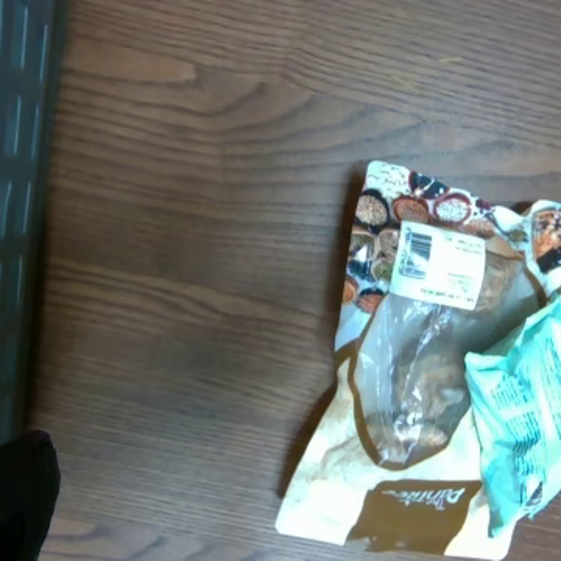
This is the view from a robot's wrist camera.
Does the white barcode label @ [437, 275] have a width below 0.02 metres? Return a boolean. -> False
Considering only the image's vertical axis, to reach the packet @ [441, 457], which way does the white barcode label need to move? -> Down.
